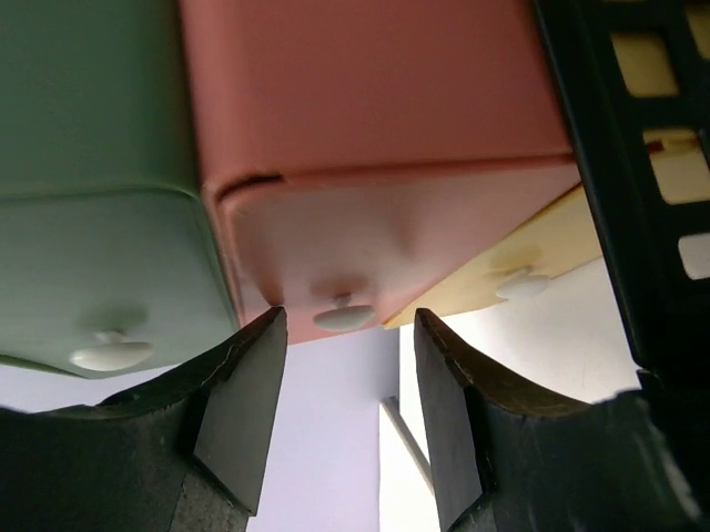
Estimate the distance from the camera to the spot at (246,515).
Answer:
Approx. 9.9 cm
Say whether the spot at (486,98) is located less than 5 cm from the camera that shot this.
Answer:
Nope
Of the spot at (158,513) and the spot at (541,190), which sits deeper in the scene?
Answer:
The spot at (541,190)
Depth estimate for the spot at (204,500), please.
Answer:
Approx. 7.5 cm
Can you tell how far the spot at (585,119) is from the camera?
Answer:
Approx. 7.1 cm
